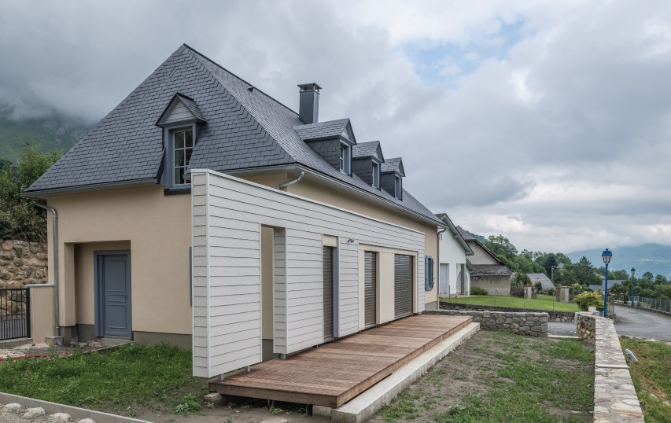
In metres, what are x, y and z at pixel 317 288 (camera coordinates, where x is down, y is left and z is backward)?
(1.42, 0.33, -9.47)

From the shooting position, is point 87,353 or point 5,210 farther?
point 5,210

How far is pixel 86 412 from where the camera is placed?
21.0 feet

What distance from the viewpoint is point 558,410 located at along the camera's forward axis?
7.01 metres

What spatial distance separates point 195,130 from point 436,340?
7335 millimetres

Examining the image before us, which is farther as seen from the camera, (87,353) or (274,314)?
(87,353)

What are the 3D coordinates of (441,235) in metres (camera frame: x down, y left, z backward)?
(1.57, -6.96, -33.81)

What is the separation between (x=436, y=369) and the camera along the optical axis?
9508mm

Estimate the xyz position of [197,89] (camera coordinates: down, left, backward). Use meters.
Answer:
(-3.17, 3.56, -13.34)

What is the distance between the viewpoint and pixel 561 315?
26.4m

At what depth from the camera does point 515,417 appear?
254 inches

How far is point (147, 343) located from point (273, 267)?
5.11 m

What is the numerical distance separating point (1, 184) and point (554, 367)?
71.0 ft

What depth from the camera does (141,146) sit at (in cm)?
1267

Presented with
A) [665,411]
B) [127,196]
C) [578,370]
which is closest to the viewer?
[665,411]

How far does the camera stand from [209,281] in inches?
254

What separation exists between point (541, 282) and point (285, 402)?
63971 mm

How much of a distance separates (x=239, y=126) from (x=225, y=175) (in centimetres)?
539

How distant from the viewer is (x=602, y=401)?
6172 mm

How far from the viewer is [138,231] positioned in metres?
12.0

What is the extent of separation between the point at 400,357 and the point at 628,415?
385cm

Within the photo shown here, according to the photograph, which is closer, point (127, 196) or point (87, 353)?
point (87, 353)

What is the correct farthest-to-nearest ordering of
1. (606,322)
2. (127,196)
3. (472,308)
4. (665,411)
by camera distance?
(472,308) > (606,322) > (127,196) > (665,411)
